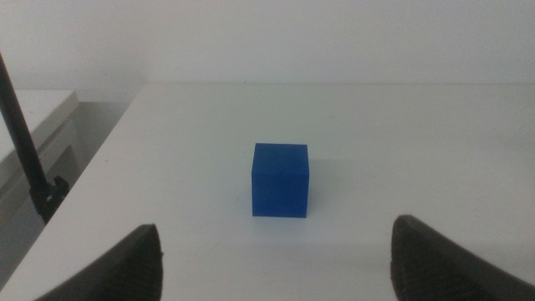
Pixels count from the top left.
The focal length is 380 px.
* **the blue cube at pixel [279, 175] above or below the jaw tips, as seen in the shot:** Above.
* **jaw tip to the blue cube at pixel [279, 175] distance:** 20.6 centimetres.
